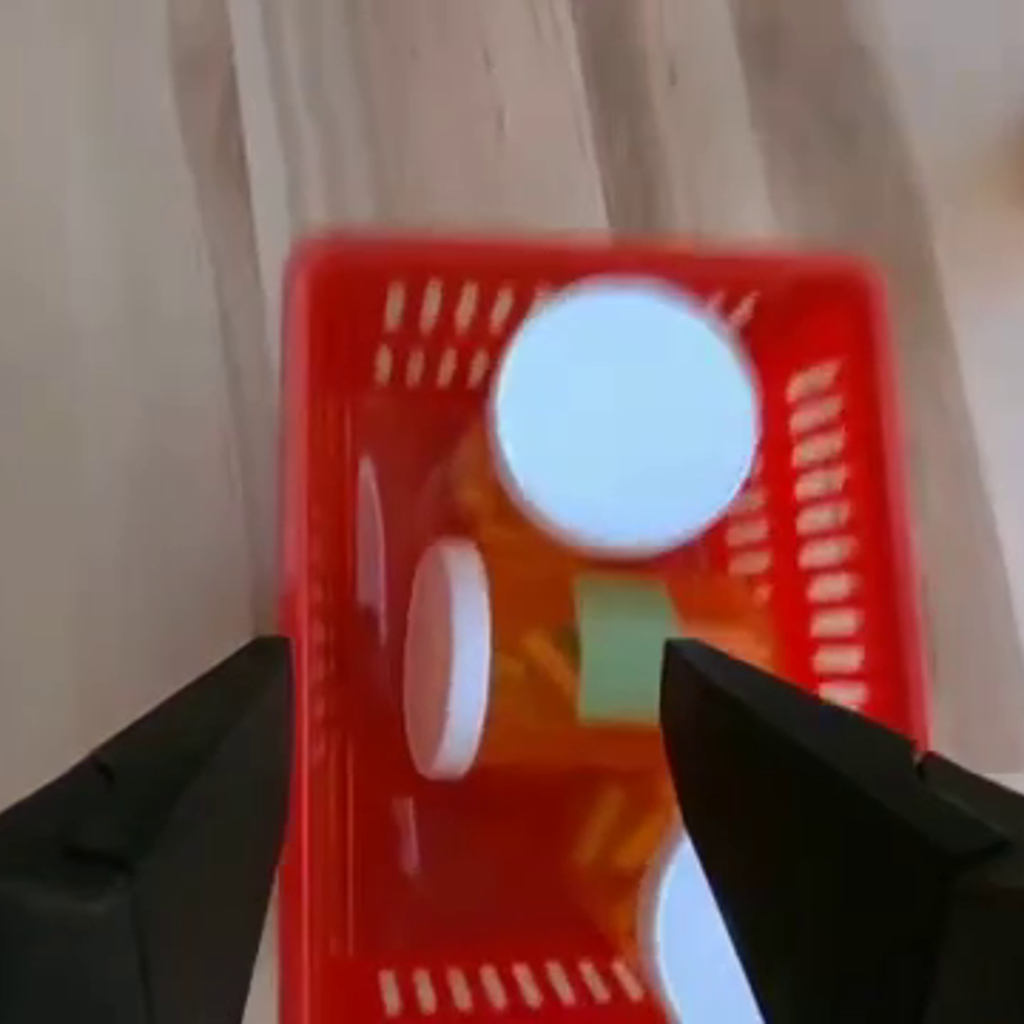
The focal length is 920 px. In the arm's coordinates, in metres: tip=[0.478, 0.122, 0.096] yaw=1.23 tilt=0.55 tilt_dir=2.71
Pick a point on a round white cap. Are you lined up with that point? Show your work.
Round white cap: at (681, 937)
Going straight down, the gripper lands at: (455, 673)
Error right in the image: about 0.034 m
Error up in the image: about -0.040 m
Image right, in the arm's axes = (cos(yaw), sin(yaw)) = (cos(1.23), sin(1.23)) = (0.334, 0.942)
Image up, in the arm's axes = (-sin(yaw), cos(yaw)) = (-0.942, 0.334)
Move = error right * image right + error up * image up = 0.034 * (0.334, 0.942) + (-0.040) * (-0.942, 0.334) = (0.049, 0.019) m
Goal = tip + move = (0.478, 0.122) + (0.049, 0.019) = (0.527, 0.141) m
Distance to move = sqrt(0.049^2 + 0.019^2) = 0.053 m
Lined up (within 0.02 m)? 0.053 >= 0.02, so no
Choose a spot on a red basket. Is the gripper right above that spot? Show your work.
Red basket: at (433, 934)
Going straight down, the gripper lands at: (455, 673)
Error right in the image: about 0.001 m
Error up in the image: about -0.055 m
Image right, in the arm's axes = (cos(yaw), sin(yaw)) = (cos(1.23), sin(1.23)) = (0.334, 0.942)
Image up, in the arm's axes = (-sin(yaw), cos(yaw)) = (-0.942, 0.334)
Move = error right * image right + error up * image up = 0.001 * (0.334, 0.942) + (-0.055) * (-0.942, 0.334) = (0.052, -0.017) m
Goal = tip + move = (0.478, 0.122) + (0.052, -0.017) = (0.530, 0.105) m
Distance to move = sqrt(0.052^2 + (-0.017)^2) = 0.055 m
Lined up (within 0.02 m)? 0.055 >= 0.02, so no
